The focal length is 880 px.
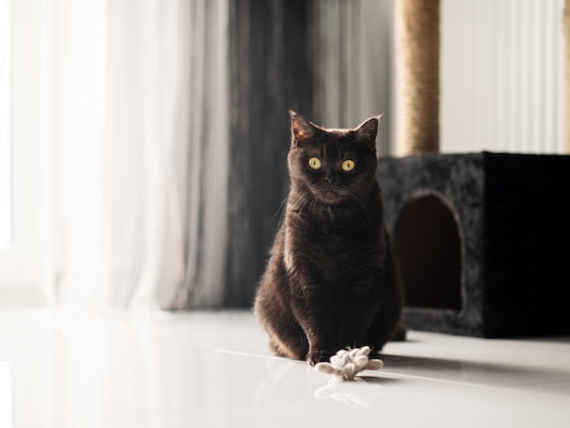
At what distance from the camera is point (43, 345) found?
203 centimetres

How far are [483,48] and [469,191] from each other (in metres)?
1.07

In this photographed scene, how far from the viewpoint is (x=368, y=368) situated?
1512 mm

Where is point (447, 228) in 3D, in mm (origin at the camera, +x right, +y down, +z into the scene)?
(483, 43, 2612)

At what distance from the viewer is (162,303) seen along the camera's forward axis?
3.05 metres

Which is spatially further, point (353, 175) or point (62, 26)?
point (62, 26)

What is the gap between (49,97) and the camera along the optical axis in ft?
8.96

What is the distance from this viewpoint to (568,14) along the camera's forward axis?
2499mm

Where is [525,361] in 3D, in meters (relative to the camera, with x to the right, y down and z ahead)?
(0.50, 0.31, 1.84)

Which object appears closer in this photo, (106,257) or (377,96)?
(106,257)

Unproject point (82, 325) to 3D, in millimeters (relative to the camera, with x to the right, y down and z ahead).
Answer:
(-568, 314, 2489)

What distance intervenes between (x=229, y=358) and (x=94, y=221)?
1.13 meters

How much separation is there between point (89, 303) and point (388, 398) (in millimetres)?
1617

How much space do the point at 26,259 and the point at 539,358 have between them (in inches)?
65.6

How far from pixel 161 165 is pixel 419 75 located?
92 cm

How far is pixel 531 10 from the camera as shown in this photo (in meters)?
2.97

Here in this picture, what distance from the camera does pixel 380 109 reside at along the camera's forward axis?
353cm

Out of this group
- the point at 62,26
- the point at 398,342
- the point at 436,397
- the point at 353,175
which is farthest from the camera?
the point at 62,26

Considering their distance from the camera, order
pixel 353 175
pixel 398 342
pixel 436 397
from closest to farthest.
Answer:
pixel 436 397 < pixel 353 175 < pixel 398 342

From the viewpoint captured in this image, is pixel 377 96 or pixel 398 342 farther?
pixel 377 96

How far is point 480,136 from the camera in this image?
10.6 ft

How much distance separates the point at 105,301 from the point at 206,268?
43cm

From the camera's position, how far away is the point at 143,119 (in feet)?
9.67
